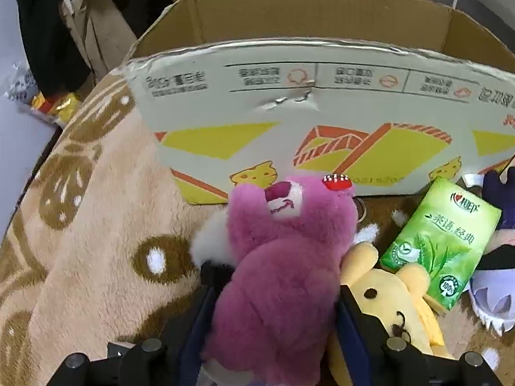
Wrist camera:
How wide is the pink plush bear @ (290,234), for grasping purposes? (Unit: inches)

Width-wise, the pink plush bear @ (290,234) comes in at 1.6in.

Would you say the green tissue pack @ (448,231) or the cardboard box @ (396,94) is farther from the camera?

Between the green tissue pack @ (448,231) and the cardboard box @ (396,94), the object deeper in the scene is the green tissue pack.

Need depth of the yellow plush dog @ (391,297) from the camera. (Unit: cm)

The depth of the yellow plush dog @ (391,297) is 12.2cm.

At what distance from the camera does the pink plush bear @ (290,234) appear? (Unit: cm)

Along the camera's viewing axis, the pink plush bear @ (290,234) is 11.9cm out.

